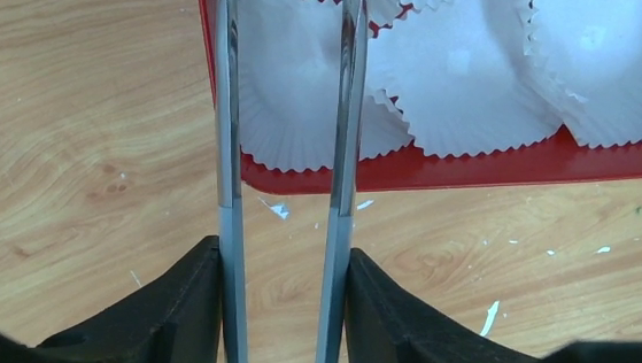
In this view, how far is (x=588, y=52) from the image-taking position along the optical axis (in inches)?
8.18

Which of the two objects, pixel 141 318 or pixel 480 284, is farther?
pixel 480 284

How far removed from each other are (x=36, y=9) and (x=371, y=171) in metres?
0.15

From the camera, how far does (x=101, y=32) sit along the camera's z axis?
204mm

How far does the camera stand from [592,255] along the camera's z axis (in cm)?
26.4

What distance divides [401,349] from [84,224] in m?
0.22

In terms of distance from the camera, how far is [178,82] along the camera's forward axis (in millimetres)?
215

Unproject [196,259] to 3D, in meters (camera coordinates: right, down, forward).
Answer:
(-0.031, 0.020, 0.123)

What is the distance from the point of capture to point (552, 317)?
0.933 feet

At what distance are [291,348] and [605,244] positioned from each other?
0.18 m

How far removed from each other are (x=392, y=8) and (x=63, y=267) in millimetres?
216

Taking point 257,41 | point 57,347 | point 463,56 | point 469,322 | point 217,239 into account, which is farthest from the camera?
point 469,322

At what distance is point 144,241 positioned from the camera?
255mm

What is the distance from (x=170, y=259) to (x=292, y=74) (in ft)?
0.41

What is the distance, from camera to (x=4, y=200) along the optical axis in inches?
9.52

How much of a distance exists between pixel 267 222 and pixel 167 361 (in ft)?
0.59

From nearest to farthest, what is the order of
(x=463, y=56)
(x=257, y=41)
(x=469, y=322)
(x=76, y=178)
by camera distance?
(x=257, y=41), (x=463, y=56), (x=76, y=178), (x=469, y=322)

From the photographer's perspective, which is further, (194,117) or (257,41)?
(194,117)

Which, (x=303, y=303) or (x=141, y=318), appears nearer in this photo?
(x=141, y=318)

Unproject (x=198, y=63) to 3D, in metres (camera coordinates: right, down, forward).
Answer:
(-0.053, -0.051, 0.211)

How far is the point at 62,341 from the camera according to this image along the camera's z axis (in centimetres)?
7.0

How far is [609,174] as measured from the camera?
175mm

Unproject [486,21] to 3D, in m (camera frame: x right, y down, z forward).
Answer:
(0.063, -0.062, 0.197)
